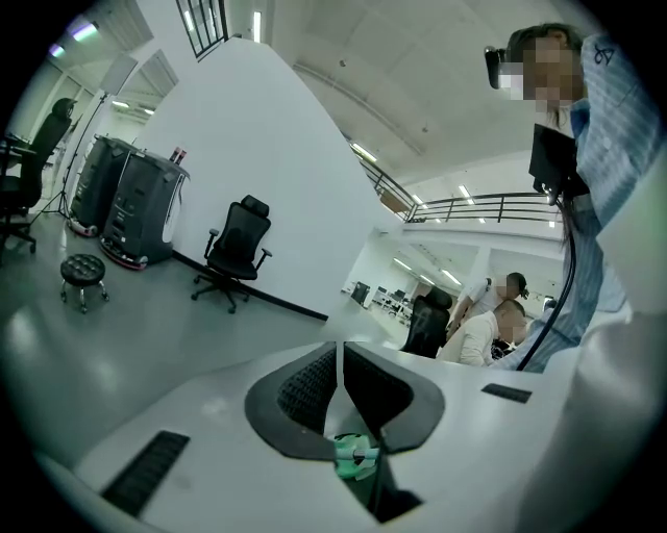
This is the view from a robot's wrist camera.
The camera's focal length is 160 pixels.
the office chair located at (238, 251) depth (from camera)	1.59m
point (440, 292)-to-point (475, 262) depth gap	0.94m
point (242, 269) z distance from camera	1.39m
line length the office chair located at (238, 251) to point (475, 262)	3.48m
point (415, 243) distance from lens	4.02m
